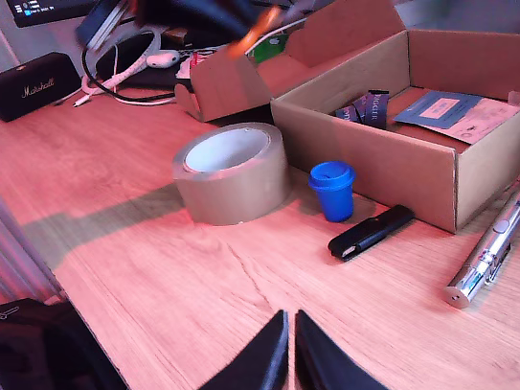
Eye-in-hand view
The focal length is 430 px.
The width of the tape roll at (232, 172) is 10 centimetres.
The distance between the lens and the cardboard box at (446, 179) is 29 centimetres.
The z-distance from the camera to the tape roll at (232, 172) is 37 centimetres.
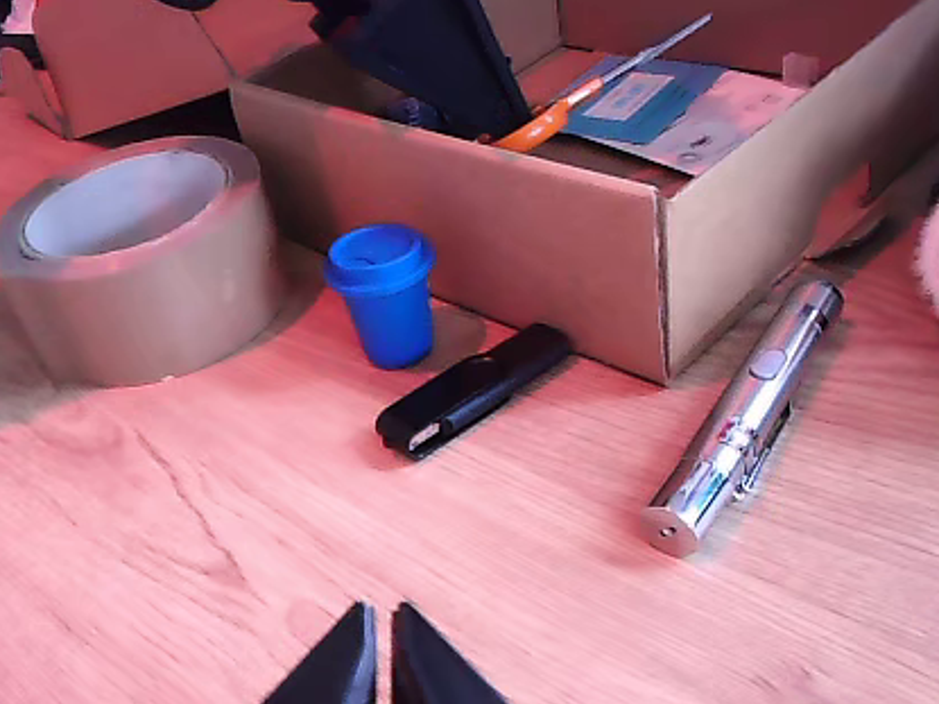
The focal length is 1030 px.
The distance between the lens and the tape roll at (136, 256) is 36 centimetres.
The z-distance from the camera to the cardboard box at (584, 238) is 31 centimetres.
